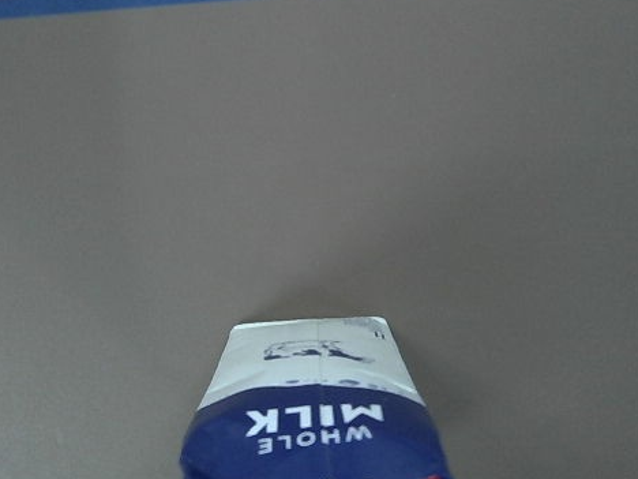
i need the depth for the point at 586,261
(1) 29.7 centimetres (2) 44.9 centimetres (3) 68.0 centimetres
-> (1)
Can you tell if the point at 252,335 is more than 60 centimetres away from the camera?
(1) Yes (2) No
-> (2)
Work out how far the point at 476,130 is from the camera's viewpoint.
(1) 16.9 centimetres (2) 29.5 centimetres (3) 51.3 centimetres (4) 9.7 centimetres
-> (2)
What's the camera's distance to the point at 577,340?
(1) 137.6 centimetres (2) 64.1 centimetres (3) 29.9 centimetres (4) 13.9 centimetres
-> (3)
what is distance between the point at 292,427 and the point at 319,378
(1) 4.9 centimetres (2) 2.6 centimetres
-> (2)
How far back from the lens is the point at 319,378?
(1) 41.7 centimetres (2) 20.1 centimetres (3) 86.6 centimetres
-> (2)
